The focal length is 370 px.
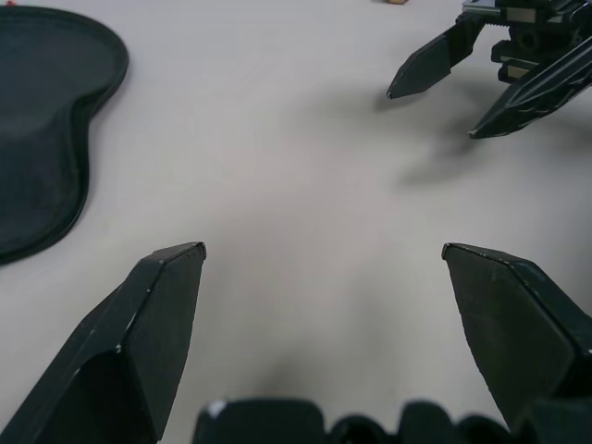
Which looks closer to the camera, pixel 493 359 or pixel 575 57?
pixel 493 359

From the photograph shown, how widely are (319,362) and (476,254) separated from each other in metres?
0.072

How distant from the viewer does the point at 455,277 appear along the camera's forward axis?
3.86 inches

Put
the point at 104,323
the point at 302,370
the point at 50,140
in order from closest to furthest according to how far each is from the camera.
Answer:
1. the point at 104,323
2. the point at 302,370
3. the point at 50,140

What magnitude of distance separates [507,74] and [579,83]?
0.208 ft

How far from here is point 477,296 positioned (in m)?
0.085

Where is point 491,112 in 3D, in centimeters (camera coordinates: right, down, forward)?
(8.9, -5.0, 16.3)

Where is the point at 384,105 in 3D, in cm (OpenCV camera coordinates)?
(6.2, -8.1, 25.2)

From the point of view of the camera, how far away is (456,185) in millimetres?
206

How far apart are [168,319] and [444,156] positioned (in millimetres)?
199

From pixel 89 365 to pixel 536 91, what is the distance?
0.618ft

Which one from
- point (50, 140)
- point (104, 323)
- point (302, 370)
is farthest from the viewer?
point (50, 140)

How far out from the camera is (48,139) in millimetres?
197

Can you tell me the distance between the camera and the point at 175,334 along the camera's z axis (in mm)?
77

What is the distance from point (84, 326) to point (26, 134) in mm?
187

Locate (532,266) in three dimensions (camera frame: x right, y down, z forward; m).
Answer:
(0.048, 0.009, 0.073)

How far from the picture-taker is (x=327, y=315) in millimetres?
145

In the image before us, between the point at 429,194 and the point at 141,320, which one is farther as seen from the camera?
the point at 429,194

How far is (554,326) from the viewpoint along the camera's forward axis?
0.062 m

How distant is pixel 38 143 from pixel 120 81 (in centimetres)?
7.5

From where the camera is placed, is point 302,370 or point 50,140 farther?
point 50,140

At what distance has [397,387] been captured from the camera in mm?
122

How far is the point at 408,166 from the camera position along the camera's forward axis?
21.5cm
